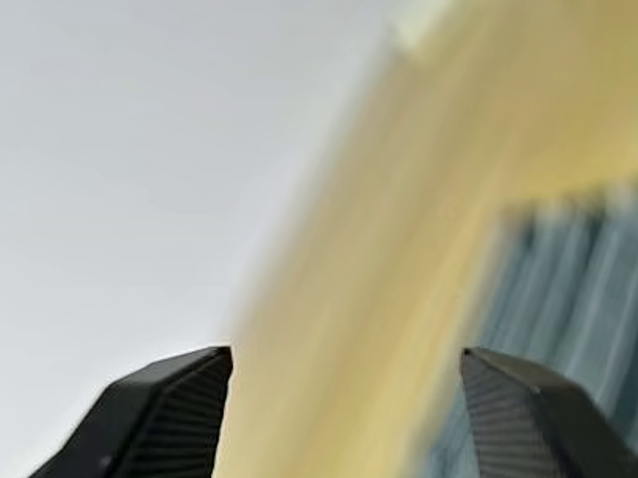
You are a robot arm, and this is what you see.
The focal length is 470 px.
**Question:** The spot at x=25, y=239 is less than 10 inches from camera, true?
[A] No
[B] Yes
**Answer:** A

**Question:** Depth of the spot at x=559, y=414 from the viewer?
[A] 2.5 inches
[B] 1.1 inches
[C] 3.6 inches
[D] 1.7 inches
**Answer:** A

**Question:** What is the distance between the camera and the spot at x=191, y=178?
[A] 140.6 inches
[B] 76.3 inches
[C] 41.3 inches
[D] 22.4 inches
**Answer:** D

**Question:** How far away from the viewer does the spot at x=102, y=110 sit?
[A] 121.3 inches
[B] 38.2 inches
[C] 68.1 inches
[D] 21.5 inches
**Answer:** D

**Question:** Need depth of the spot at x=147, y=435 from the camera.
[A] 2.5 inches
[B] 3.7 inches
**Answer:** A

**Question:** Can you estimate how far the spot at x=191, y=178 is from the spot at x=559, y=414?
[A] 21.5 inches
[B] 38.0 inches
**Answer:** A

**Question:** depth of the spot at x=60, y=125
[A] 10.8 inches
[B] 5.6 inches
[C] 20.9 inches
[D] 40.3 inches
**Answer:** C

